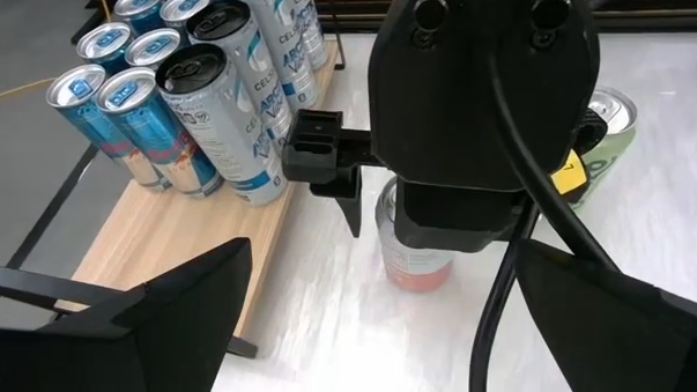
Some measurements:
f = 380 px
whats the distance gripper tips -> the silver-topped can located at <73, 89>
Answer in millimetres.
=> 332 millimetres
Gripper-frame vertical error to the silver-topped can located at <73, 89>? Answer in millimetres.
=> 27 millimetres up
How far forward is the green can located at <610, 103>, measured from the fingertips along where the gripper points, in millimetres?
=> 198 millimetres
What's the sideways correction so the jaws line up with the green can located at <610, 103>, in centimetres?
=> 19.4 centimetres right
